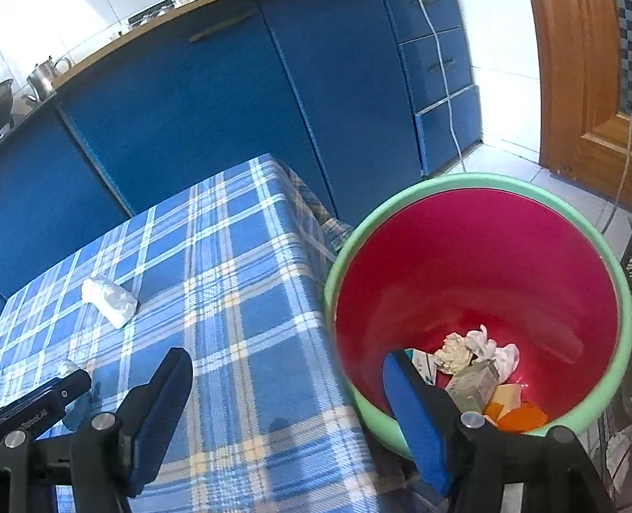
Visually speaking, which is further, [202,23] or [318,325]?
[202,23]

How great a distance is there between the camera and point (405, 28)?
0.786 metres

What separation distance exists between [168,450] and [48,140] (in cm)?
61.4

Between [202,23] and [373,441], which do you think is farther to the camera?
[202,23]

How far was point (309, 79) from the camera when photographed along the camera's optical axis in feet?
2.357

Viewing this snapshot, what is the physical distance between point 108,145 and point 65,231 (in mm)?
205

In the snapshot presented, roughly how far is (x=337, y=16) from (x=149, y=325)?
800 millimetres

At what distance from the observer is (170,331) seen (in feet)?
0.774

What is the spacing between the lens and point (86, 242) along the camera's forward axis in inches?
23.35

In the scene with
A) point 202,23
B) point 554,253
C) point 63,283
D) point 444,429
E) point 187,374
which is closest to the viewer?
point 444,429

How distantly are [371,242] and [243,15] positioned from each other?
59.2 cm

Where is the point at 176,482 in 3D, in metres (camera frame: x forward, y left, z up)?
(0.146, 0.077, -0.130)

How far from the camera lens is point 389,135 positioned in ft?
3.089

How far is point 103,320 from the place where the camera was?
274 millimetres

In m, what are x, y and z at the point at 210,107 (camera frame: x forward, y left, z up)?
(0.623, 0.214, 0.315)

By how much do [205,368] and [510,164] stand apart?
1.283 metres

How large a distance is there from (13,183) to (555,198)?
826 mm

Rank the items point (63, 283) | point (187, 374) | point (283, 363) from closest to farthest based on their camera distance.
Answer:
point (187, 374) < point (283, 363) < point (63, 283)

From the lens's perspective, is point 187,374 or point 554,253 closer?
point 187,374

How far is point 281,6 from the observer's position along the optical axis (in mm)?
588

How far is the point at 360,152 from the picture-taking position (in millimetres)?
910

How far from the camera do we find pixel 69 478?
0.172 ft

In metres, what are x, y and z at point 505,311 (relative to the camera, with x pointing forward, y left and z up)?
(0.347, -0.225, -0.062)
